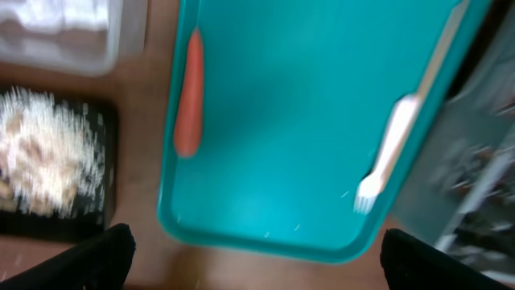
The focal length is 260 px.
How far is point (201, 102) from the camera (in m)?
0.294
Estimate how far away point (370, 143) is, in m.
0.333
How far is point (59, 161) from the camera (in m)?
0.312
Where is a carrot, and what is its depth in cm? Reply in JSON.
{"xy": [188, 120], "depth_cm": 28.8}
